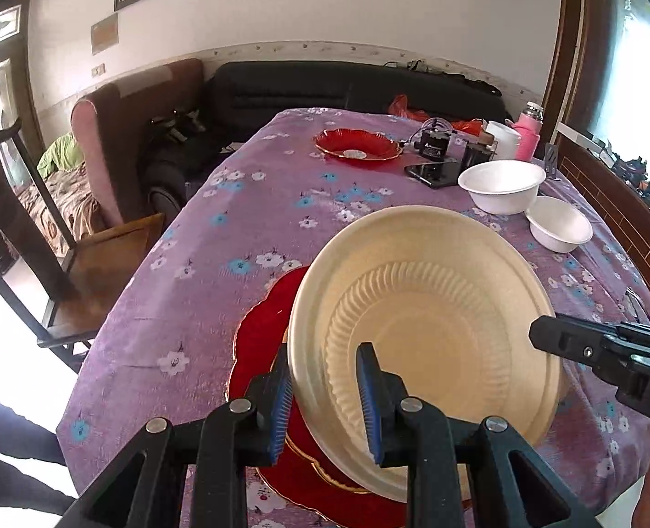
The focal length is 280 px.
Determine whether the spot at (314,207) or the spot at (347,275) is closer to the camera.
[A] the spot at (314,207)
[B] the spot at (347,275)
[B] the spot at (347,275)
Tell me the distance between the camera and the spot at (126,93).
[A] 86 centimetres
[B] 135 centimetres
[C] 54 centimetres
[A] 86 centimetres
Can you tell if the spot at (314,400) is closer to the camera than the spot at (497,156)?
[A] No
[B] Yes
[B] Yes
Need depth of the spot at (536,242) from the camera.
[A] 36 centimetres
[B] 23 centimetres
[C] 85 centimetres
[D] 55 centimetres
[A] 36 centimetres
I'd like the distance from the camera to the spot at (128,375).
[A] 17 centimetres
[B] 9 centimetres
[A] 17 centimetres
